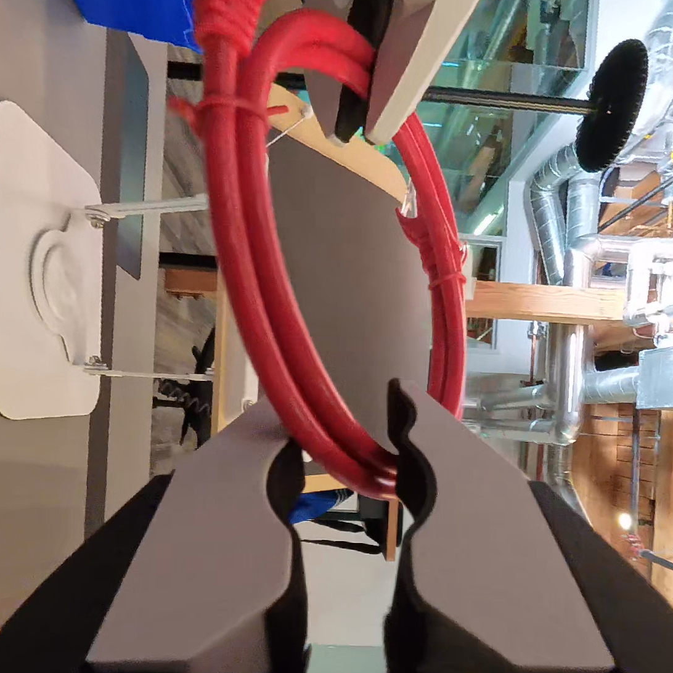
How far is the spot at pixel (199, 387) from me, looking through this camera in inches? Tell me briefly.
Answer: 68.0 in, roughly.
More than 6.7 in between the camera and the spot at pixel (447, 400)?
Answer: Nope.
Work out how far the spot at pixel (620, 566) is from the camera's viewpoint. In inches, please. Tell me briefly.
Answer: It's about 2.8 in away.
Could you work out the distance between the spot at pixel (665, 341) and the spot at pixel (664, 122) in inches? Tell me briefly.
Answer: Roughly 62.4 in.
Calculate the distance from the spot at pixel (387, 125) to the spot at pixel (199, 387). In inches, please. Tell me briefly.
Answer: Straight line: 65.7 in.
In this picture, how far from the camera is the spot at pixel (665, 341) in inches? Tell me briefly.
Answer: Roughly 100.5 in.
